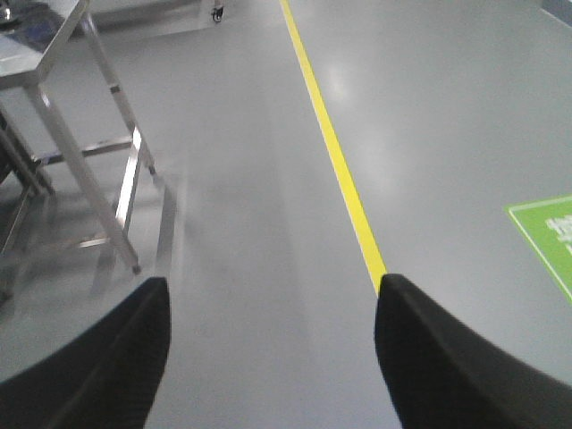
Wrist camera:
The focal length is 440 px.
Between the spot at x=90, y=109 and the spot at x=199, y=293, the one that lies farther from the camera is the spot at x=90, y=109.
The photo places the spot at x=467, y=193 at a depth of 1.59 m.
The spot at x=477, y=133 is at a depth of 1.84 m.
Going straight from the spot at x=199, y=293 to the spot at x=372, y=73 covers 1.52 m.
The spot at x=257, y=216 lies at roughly 1.66 m from the camera.
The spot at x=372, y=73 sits 2.34 m from the camera.
